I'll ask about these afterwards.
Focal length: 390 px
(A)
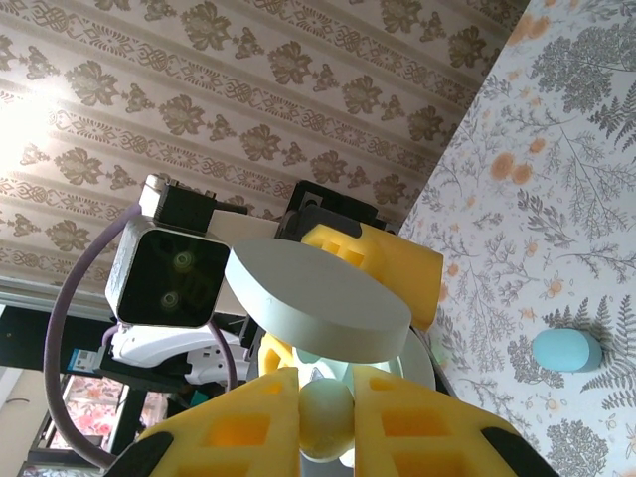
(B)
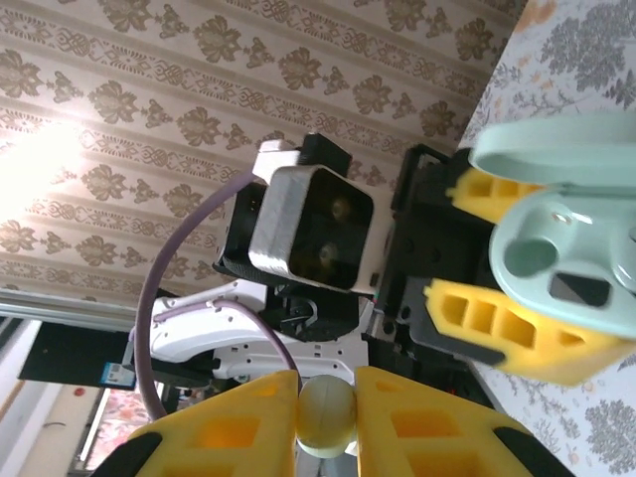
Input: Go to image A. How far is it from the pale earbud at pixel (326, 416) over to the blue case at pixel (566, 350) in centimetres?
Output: approx 37.9 cm
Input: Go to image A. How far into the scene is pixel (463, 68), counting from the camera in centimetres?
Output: The depth is 68.3 cm.
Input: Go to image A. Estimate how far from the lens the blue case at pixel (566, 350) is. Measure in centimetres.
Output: Roughly 36.9 cm from the viewpoint.
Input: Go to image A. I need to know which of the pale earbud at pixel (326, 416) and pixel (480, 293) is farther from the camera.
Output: That's pixel (480, 293).
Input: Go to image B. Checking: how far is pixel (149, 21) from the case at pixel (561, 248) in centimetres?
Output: Approximately 65.3 cm.
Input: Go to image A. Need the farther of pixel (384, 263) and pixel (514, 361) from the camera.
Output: Pixel (514, 361) is more distant.
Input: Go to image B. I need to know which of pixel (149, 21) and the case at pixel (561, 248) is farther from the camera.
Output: Pixel (149, 21), by depth.
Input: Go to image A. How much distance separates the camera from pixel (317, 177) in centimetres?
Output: 74.0 cm, roughly.
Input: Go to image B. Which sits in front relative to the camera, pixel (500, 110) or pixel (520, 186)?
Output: The nearer one is pixel (520, 186).
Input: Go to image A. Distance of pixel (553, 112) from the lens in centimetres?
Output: Approximately 48.5 cm.
